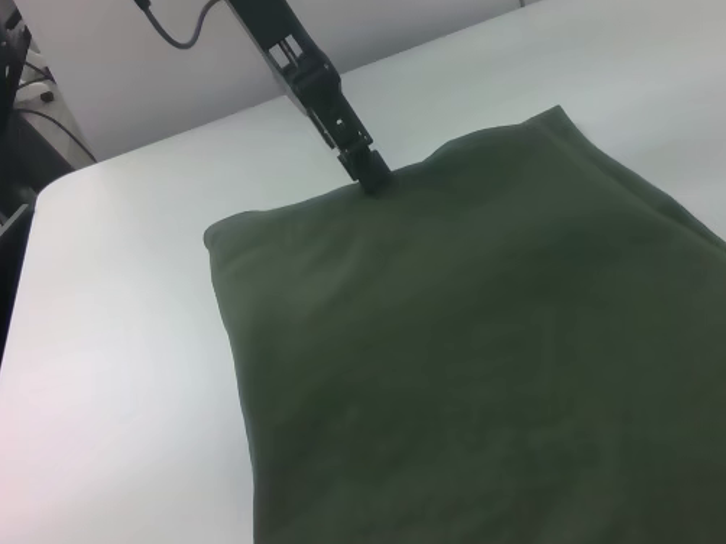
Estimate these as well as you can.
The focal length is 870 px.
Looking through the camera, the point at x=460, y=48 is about 0.723 meters away.
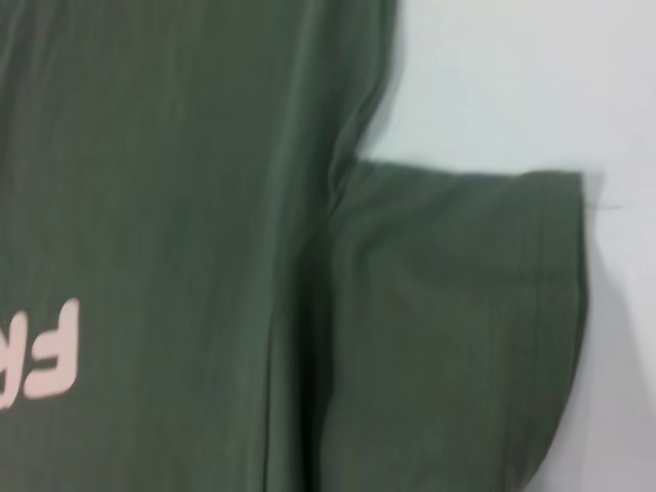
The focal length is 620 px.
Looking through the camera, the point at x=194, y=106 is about 0.331 meters away.
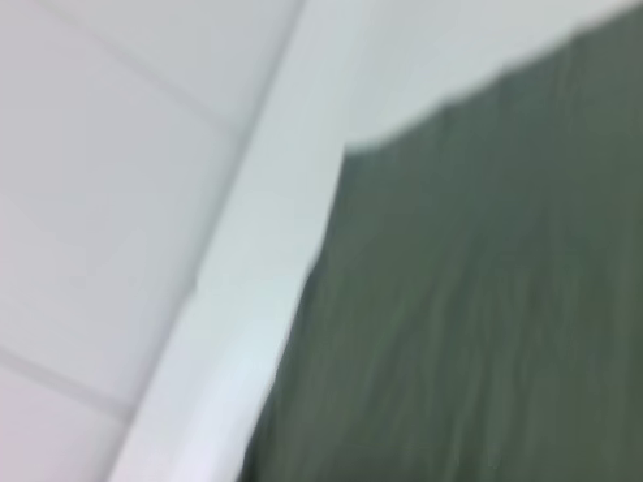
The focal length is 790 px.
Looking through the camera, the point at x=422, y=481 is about 0.453 meters away.
